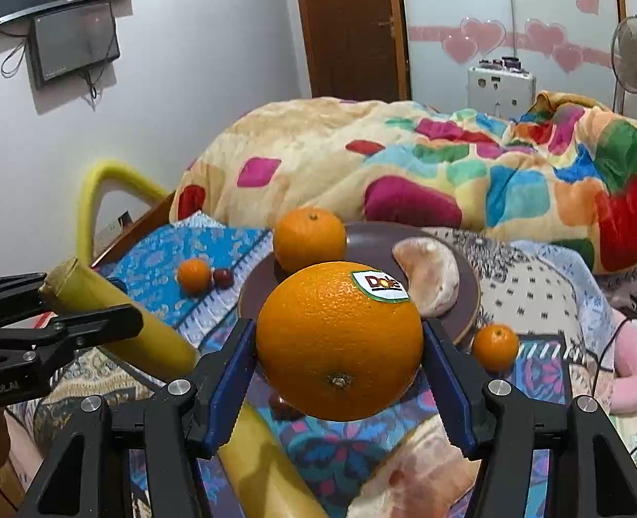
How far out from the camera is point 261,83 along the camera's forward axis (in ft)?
6.758

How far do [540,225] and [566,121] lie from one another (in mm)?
433

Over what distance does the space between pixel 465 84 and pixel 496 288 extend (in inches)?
74.48

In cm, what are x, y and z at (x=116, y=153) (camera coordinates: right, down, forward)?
(-89.8, -45.4, 114.4)

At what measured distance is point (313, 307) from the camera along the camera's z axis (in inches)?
3.80

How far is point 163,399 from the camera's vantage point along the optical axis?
0.068 metres

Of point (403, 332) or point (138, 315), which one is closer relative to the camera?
point (403, 332)

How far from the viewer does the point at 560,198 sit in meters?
0.407

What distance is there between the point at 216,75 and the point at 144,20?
2.088 feet

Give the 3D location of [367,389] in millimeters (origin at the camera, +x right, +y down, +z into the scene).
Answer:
(15, 42, 96)

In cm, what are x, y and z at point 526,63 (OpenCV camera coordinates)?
(122.4, -116.3, 132.1)

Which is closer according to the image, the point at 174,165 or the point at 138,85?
the point at 138,85

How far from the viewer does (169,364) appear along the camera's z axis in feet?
0.533

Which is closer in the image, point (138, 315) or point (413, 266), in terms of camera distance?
point (138, 315)

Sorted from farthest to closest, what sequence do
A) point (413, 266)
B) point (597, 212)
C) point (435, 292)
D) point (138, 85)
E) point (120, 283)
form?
point (138, 85), point (597, 212), point (413, 266), point (435, 292), point (120, 283)

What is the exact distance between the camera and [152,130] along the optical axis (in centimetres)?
130.1

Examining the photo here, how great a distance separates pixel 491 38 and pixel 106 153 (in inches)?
84.01

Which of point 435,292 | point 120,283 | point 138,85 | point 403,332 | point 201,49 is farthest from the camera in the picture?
point 201,49

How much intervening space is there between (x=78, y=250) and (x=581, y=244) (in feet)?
5.036

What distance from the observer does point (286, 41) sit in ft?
7.350

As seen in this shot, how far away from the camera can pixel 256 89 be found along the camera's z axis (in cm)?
203.1

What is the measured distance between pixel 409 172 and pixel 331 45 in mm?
2432

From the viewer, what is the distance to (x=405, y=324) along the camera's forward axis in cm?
9.6
